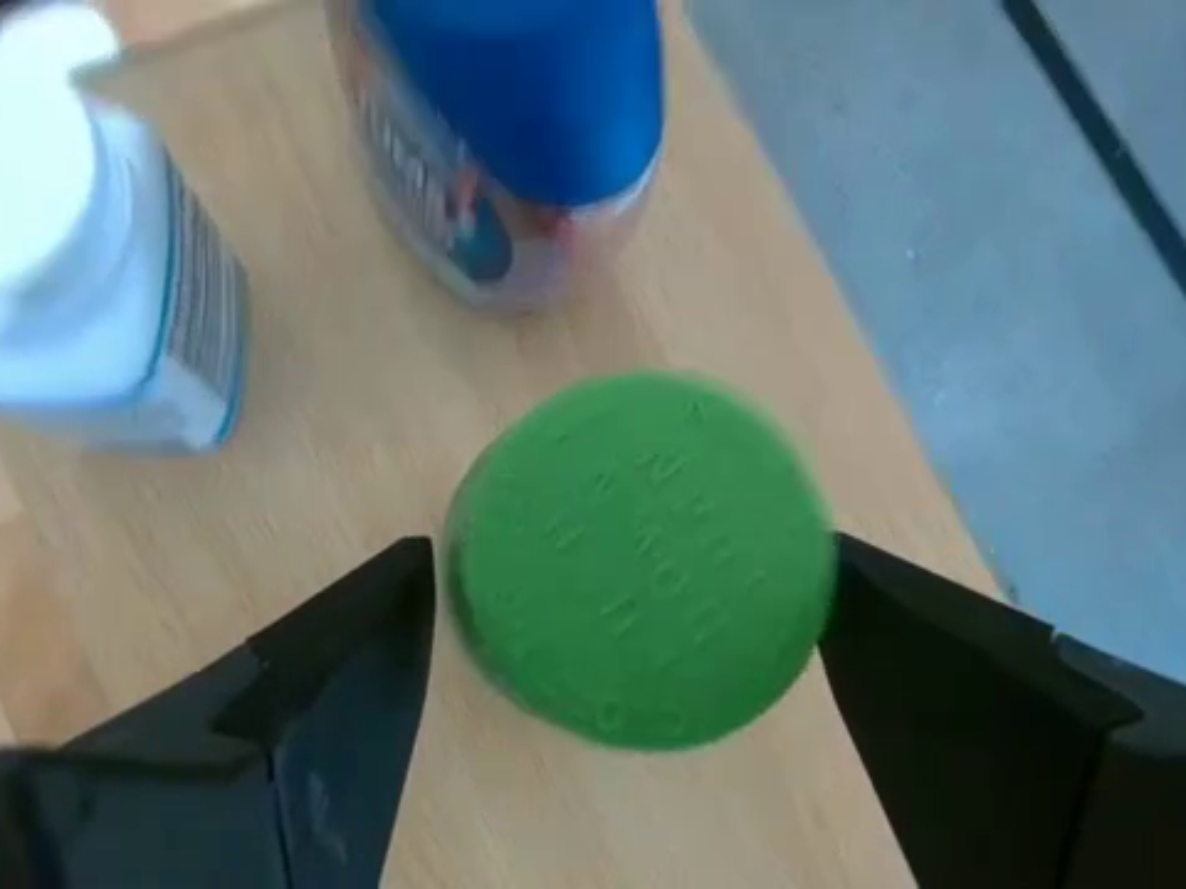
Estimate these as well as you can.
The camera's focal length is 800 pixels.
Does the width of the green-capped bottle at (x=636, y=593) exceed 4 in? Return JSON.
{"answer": false}

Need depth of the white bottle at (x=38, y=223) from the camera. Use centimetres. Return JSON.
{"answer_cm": 10.0}

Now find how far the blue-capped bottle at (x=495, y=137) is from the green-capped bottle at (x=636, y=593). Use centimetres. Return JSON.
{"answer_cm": 7.4}

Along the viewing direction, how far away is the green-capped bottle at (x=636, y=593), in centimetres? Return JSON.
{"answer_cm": 8.7}

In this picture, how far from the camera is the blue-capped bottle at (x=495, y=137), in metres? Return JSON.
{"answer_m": 0.121}

